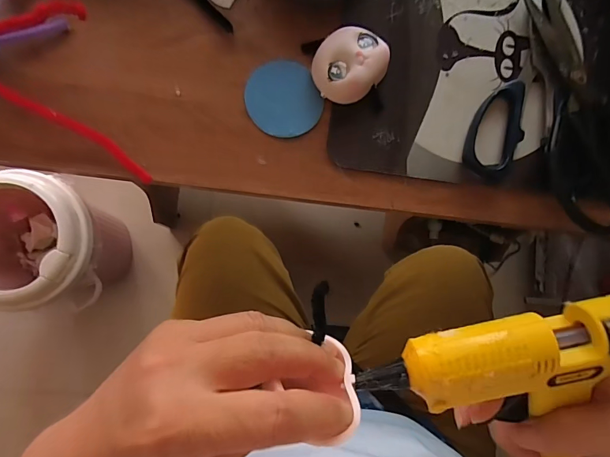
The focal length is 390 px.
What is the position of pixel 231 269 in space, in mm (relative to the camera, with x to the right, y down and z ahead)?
(-97, 56, 518)

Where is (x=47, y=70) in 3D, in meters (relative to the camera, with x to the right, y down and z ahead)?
(-0.181, -0.111, 0.290)

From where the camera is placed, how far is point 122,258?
0.932m

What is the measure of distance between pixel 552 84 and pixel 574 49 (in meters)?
0.035

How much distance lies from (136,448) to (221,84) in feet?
0.808

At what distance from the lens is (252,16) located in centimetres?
30.6

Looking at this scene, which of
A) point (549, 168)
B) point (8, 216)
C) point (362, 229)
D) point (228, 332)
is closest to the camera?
point (228, 332)

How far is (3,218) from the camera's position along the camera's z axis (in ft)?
2.507

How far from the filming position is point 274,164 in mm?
293

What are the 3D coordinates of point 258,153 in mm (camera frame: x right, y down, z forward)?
(-34, -56, 294)

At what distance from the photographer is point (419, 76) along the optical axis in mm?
303

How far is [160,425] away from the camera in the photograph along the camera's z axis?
5.40 inches

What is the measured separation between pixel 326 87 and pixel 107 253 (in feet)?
2.497

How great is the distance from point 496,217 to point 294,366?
211mm

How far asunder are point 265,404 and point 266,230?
0.888m

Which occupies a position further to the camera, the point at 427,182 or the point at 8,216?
the point at 8,216

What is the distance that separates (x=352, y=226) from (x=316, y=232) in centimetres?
9.7

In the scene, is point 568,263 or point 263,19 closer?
point 263,19

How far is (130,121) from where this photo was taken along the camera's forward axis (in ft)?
0.953

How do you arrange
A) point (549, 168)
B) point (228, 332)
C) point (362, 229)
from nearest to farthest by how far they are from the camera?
point (228, 332) → point (549, 168) → point (362, 229)

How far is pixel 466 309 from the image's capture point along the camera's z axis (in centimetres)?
50.8

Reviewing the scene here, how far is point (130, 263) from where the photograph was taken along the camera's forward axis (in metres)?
0.962

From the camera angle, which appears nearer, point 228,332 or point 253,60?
point 228,332
